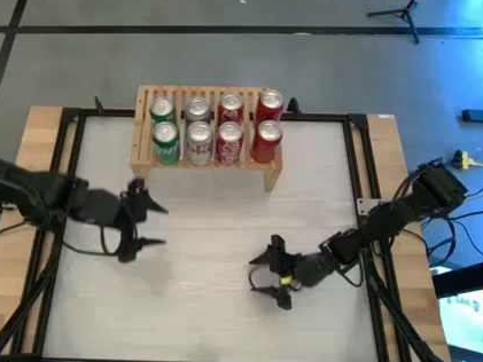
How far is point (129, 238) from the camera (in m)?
0.76
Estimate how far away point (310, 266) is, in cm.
78.6
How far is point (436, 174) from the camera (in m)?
0.67
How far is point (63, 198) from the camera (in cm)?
69.3
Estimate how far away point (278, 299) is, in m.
0.85
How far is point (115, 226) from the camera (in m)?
0.75
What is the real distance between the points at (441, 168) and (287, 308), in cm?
44.7
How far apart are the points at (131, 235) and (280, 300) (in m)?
0.38
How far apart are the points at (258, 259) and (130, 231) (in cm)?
36.5
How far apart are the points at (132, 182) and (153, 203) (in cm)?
6.4
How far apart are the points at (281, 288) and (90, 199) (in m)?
0.52
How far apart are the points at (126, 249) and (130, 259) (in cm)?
2.2
